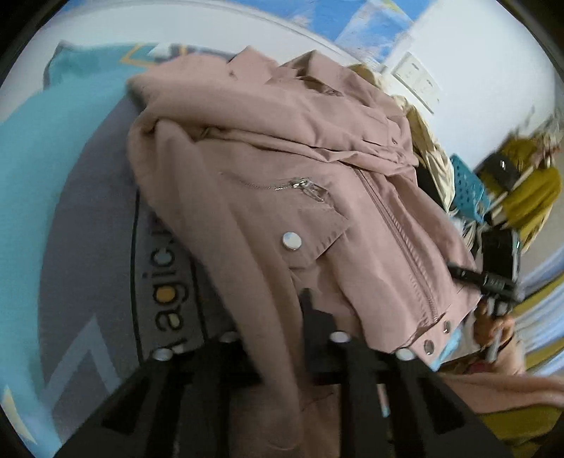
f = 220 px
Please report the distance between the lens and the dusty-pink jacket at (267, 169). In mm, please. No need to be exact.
about 181 mm

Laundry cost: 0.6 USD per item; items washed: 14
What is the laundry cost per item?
The laundry cost is 0.6 USD per item.

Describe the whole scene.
A garment with zips and metal snaps is spread out on a patterned fabric surface, with dark gripper parts at the bottom edge. At the right, a hand is near another dark device, with some mustard-coloured fabric and a teal item behind it. A white wall with a power outlet is visible at the top.

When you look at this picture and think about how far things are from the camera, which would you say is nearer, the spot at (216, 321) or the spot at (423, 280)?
the spot at (216, 321)

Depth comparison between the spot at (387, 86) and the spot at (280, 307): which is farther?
the spot at (387, 86)

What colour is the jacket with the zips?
The jacket is a dusty pink.

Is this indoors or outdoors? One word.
Indoors

